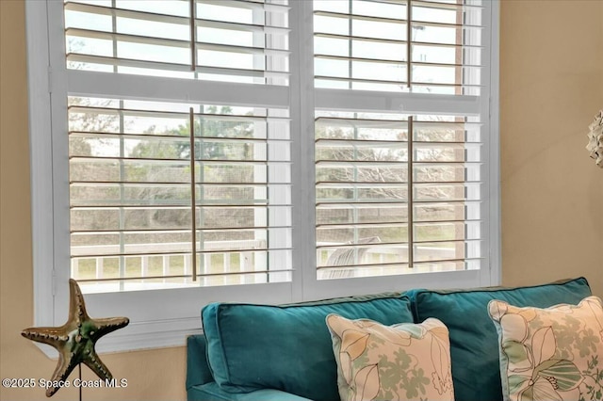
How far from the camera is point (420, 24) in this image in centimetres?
281

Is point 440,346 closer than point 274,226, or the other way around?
point 440,346

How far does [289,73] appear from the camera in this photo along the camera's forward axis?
2584 millimetres

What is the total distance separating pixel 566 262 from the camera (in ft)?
10.3

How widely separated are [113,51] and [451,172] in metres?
1.51

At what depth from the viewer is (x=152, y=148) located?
7.86 feet

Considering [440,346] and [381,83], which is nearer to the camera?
[440,346]

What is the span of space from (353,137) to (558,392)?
1209 mm

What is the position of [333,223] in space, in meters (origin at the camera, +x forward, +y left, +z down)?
(2.68, -0.13, 0.09)

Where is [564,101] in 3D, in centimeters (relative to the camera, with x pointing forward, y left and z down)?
(312, -122, -46)

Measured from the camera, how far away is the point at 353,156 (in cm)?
273

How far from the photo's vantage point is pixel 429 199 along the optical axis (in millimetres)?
2865

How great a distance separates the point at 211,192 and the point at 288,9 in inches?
30.0

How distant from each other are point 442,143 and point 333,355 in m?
1.14

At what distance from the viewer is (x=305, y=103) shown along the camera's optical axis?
2.63 metres

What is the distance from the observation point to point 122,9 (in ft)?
7.56

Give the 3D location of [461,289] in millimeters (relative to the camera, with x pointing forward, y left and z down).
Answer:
(2602, -618, 344)

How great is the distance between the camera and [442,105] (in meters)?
2.89

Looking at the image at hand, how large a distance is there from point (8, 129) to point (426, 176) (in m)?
1.65

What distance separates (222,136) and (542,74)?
1.55m

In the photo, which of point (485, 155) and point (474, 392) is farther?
point (485, 155)
